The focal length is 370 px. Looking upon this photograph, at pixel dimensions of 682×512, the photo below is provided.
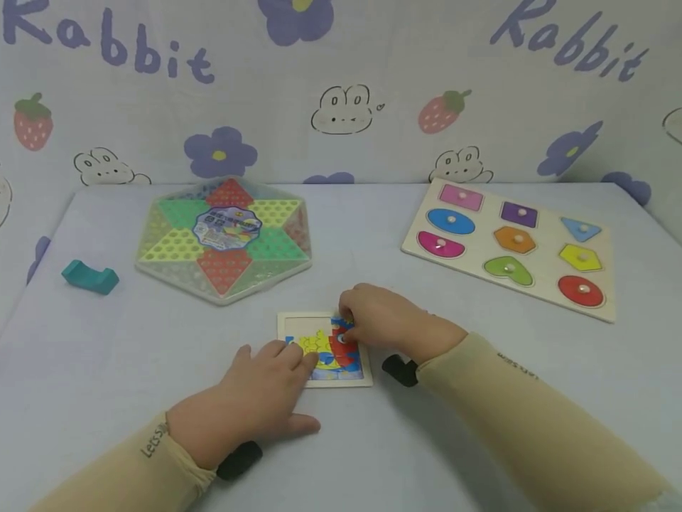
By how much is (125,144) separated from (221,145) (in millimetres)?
153

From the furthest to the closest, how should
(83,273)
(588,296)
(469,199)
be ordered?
(469,199), (588,296), (83,273)

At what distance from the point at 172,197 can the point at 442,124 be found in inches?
18.46

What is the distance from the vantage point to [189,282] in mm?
491

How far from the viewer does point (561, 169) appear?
29.48 inches

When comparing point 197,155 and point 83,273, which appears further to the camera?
point 197,155

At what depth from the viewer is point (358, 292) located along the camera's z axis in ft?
1.438

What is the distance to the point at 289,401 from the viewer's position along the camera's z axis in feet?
1.193

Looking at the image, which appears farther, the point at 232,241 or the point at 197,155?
the point at 197,155

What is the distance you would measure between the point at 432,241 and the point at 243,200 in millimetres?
316

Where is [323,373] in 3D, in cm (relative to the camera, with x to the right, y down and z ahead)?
(-2.1, 15.4, 43.9)

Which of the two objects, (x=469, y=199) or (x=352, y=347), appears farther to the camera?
(x=469, y=199)

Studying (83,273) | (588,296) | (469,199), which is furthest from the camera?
(469,199)

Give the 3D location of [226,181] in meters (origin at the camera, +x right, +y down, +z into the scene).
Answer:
(-0.204, -0.148, 0.641)

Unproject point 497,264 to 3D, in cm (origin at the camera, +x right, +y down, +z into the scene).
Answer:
(23.2, 1.3, 59.3)

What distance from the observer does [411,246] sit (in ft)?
1.946

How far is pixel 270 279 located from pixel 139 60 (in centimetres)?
36.7

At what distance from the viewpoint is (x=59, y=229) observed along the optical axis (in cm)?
53.7

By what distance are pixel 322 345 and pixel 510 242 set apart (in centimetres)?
36.5

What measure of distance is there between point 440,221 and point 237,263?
341 millimetres

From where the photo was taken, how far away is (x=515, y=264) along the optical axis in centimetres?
59.8

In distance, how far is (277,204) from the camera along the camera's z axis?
0.611 m

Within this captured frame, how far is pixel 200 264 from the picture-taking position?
50.7 cm
